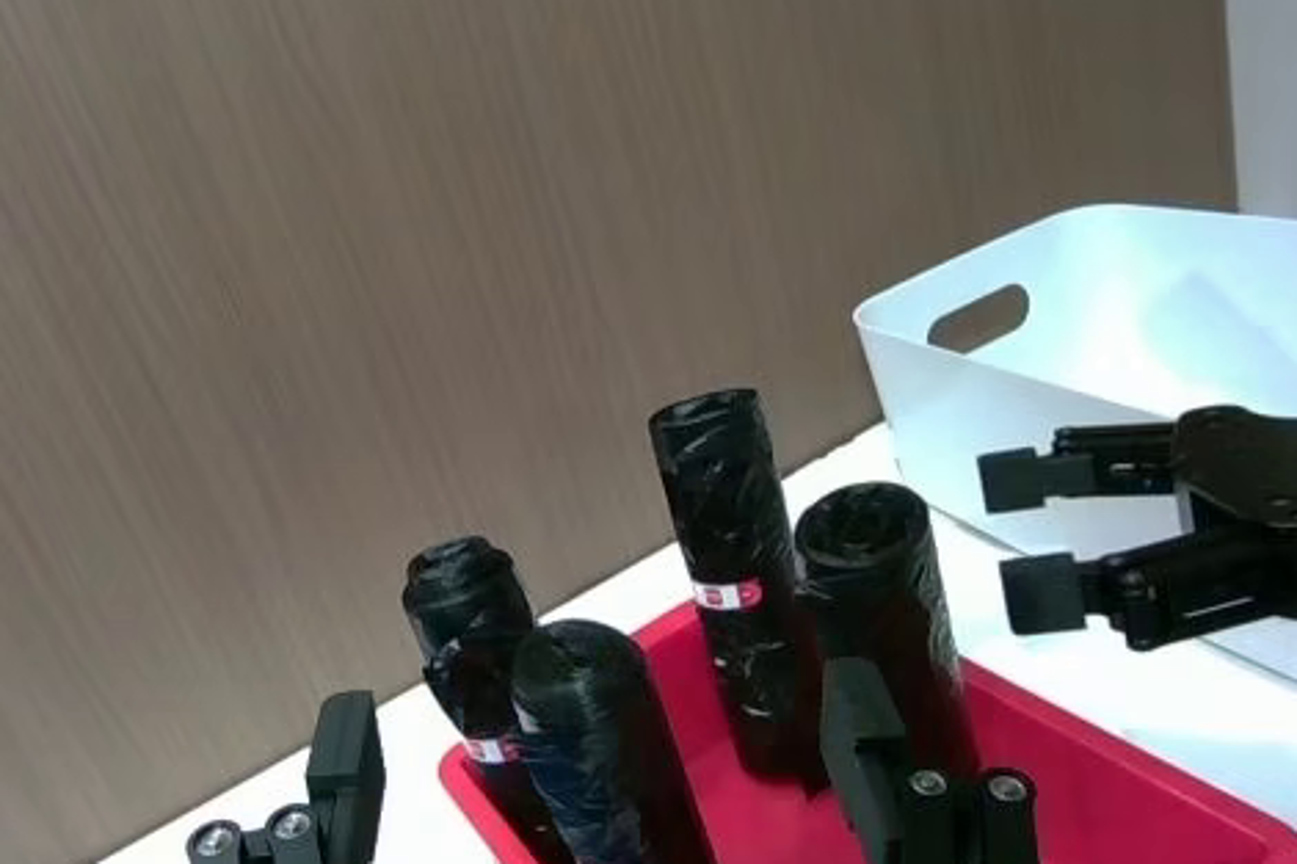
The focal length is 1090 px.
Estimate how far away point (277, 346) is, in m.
0.540
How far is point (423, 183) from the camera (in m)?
0.559
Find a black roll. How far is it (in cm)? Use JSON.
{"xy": [597, 741], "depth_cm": 29.4}
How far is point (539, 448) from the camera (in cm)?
61.8
